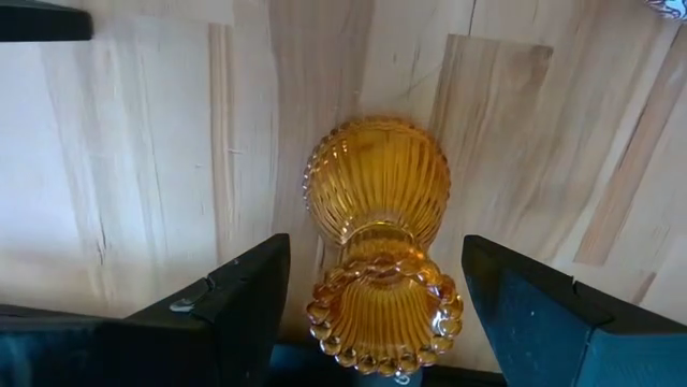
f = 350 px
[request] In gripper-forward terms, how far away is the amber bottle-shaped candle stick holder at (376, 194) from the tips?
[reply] around 2.7 cm
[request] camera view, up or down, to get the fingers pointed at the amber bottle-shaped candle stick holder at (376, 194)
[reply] up
